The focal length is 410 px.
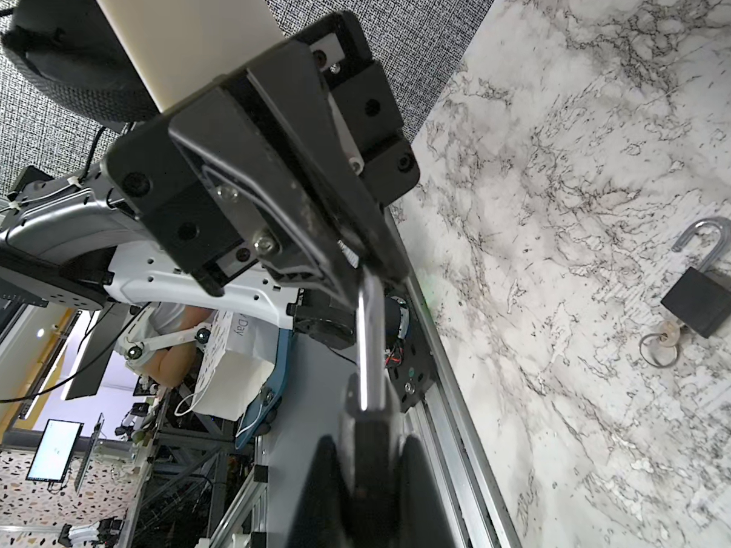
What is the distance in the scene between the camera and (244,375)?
92.8 cm

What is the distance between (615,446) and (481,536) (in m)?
0.14

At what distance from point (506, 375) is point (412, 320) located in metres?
0.15

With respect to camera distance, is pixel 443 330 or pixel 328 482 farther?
pixel 443 330

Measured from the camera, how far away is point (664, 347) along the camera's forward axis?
0.26 metres

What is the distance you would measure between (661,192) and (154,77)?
0.32 metres

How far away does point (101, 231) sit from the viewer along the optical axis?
33.1 cm

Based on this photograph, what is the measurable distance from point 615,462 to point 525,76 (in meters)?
0.37

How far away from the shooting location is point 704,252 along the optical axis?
0.25 m

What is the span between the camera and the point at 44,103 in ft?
1.96

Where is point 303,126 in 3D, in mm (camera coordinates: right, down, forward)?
(-16, -36, 101)

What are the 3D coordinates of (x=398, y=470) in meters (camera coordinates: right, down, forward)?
(0.006, 0.035, 0.081)

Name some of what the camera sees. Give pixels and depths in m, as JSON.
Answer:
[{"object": "black padlock", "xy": [701, 293], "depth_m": 0.238}, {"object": "key", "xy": [664, 343], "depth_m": 0.257}]

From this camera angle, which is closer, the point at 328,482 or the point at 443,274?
the point at 328,482

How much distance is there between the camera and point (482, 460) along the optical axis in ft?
1.21

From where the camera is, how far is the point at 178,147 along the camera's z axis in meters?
0.12

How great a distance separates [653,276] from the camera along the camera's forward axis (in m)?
0.27
